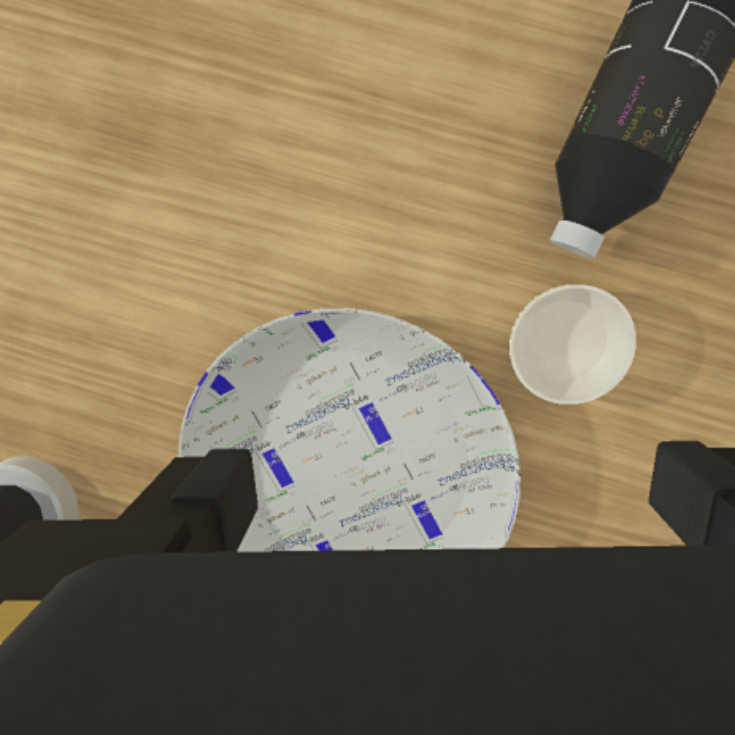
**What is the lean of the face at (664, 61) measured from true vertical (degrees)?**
about 76 degrees

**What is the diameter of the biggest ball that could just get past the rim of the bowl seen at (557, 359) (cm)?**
about 7.9 cm

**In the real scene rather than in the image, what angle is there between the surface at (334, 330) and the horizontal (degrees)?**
about 26 degrees

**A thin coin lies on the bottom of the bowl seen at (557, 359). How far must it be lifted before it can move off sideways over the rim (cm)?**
about 2.1 cm

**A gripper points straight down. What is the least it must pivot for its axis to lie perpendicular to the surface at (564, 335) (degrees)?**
about 0 degrees

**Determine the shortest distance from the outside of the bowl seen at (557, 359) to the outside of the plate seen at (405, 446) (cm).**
about 2.0 cm

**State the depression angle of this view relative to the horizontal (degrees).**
about 74 degrees

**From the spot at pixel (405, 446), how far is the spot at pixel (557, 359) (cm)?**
about 13.6 cm

